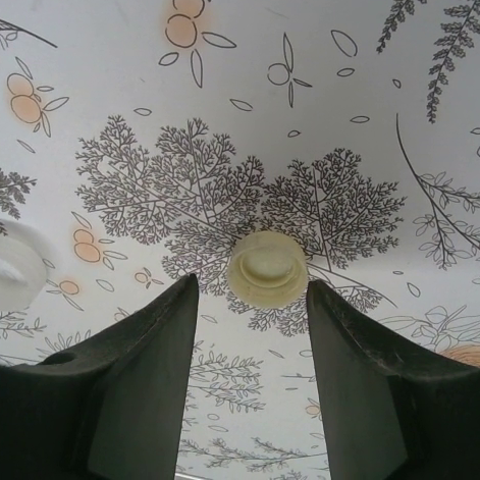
State the lateral offset of the translucent white cap located at (1, 271) with respect to the gripper tips. No need to be exact. Answer in a sentence.
Answer:
The side-to-side move that centers the gripper on the translucent white cap located at (1, 271) is 107 millimeters left.
Compute the distance along the gripper's forward axis from the finger tips to the translucent white cap located at (1, 271). No need to be exact. Answer in a sentence.
Answer:
Along the gripper's pointing direction, the translucent white cap located at (1, 271) lies ahead of the fingertips by 15 millimeters.
How far is the pale yellow cap located at (267, 266) from where the fingertips are? No need to be exact. Answer in a sentence.
Answer:
The pale yellow cap located at (267, 266) lies roughly 11 millimeters from the fingertips.
